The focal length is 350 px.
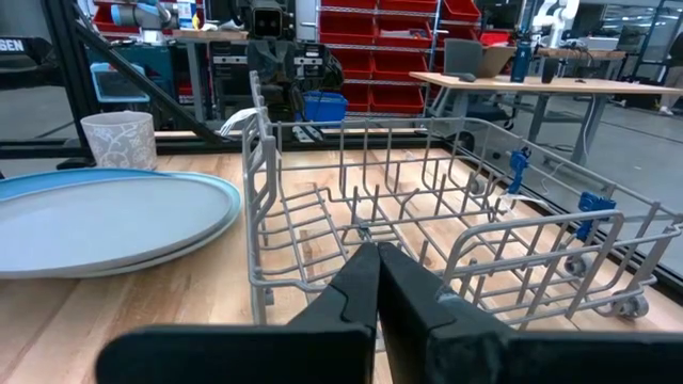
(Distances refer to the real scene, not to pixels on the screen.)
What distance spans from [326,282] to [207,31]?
231.0 cm

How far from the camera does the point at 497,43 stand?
12.712 feet

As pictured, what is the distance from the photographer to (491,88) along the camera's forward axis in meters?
2.18

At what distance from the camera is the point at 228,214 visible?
0.42 m

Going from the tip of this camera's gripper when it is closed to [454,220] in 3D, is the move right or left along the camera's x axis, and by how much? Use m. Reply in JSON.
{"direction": "right", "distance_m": 0.149}

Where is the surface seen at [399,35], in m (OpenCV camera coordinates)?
(0.563, -1.604, 3.476)

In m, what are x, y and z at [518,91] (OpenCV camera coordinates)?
(1.123, -0.664, 2.209)

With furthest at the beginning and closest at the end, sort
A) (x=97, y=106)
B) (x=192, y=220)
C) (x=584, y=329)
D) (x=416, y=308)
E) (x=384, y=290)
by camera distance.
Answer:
1. (x=97, y=106)
2. (x=192, y=220)
3. (x=584, y=329)
4. (x=384, y=290)
5. (x=416, y=308)

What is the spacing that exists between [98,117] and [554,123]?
3879 mm

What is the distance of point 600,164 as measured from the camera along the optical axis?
9.587ft

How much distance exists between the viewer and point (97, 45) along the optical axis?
0.61 metres

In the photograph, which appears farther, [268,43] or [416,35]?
[416,35]

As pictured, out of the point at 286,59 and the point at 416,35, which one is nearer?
the point at 286,59

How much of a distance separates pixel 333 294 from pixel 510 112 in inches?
165.95

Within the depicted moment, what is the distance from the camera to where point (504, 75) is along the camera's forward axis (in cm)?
270.0

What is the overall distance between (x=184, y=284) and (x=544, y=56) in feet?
11.22

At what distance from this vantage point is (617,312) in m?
0.32

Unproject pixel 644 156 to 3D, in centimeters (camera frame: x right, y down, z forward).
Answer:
(279.8, -35.2, 317.9)

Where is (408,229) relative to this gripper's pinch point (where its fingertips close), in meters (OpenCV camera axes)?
(0.076, 0.030, 0.356)

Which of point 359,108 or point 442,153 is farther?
point 359,108

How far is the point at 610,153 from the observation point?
321.4cm

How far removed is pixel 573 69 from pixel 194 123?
341.5cm

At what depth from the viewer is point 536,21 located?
3.00 metres

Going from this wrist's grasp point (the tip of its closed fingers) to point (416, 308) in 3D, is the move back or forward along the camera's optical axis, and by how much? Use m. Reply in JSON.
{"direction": "back", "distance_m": 0.044}

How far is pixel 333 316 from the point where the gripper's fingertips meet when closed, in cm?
5.1

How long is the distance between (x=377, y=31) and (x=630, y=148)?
276.8 cm

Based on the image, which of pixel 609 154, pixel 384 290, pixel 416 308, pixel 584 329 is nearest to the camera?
pixel 416 308
